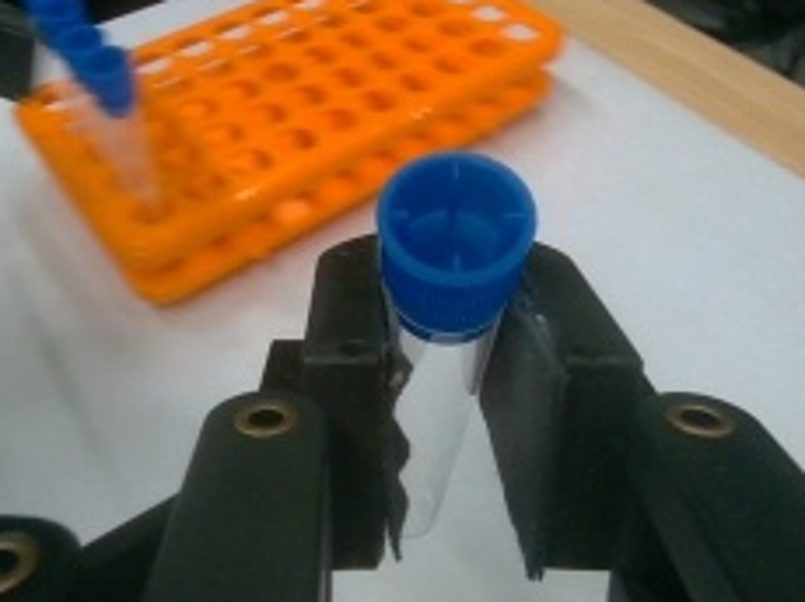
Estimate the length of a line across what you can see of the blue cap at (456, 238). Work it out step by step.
True size ≈ 2.0 cm
Endpoints: (456, 152), (456, 337)
Apparent size = 337 - 152 = 185 px
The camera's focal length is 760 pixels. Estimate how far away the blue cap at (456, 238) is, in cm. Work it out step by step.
Depth = focal length × true size / apparent size = 760 × 2.0 / 185 = 8.2 cm
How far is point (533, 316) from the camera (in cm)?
8.5
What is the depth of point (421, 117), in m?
0.34
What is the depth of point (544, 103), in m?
0.41
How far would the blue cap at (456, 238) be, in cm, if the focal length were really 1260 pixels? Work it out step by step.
Depth = focal length × true size / apparent size = 1260 × 2.0 / 185 = 13.6 cm
